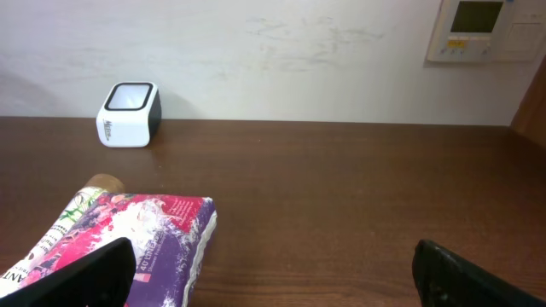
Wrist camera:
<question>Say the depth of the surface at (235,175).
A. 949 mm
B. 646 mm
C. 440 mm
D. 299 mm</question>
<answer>C</answer>
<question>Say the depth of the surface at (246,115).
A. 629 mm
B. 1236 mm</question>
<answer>A</answer>
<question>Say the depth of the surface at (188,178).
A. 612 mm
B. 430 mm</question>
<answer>B</answer>
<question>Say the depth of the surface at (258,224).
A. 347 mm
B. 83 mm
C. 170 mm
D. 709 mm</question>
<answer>A</answer>
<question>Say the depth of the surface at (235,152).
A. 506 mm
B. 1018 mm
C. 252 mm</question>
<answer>A</answer>
